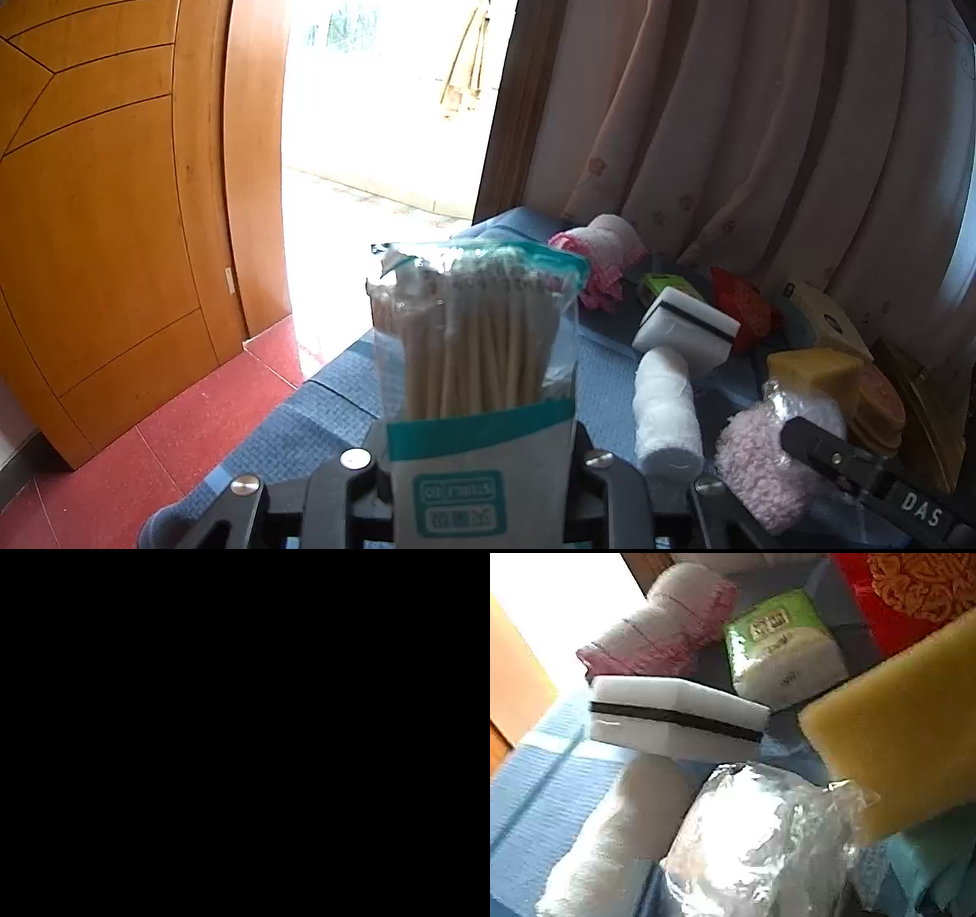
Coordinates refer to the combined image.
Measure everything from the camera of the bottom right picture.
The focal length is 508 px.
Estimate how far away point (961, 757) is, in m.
0.106
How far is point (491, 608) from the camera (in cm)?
109.7
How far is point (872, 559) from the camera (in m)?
0.224
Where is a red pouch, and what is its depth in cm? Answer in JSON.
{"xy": [928, 580], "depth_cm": 20.7}
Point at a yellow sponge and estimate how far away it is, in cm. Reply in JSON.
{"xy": [944, 712], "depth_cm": 10.5}
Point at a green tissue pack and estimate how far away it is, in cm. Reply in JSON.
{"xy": [784, 646], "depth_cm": 22.5}
